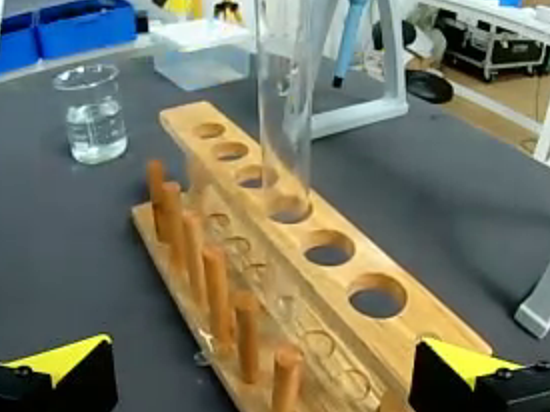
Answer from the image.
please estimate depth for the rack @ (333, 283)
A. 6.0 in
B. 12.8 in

A

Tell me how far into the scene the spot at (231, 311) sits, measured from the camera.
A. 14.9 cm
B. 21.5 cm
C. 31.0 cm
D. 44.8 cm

B

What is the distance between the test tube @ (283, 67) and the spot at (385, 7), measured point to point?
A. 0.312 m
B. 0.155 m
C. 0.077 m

A

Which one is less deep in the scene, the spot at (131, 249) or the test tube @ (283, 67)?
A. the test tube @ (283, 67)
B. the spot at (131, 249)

A

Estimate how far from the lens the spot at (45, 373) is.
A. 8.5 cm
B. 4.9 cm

A

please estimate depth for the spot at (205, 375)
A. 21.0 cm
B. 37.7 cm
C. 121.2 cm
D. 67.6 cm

A

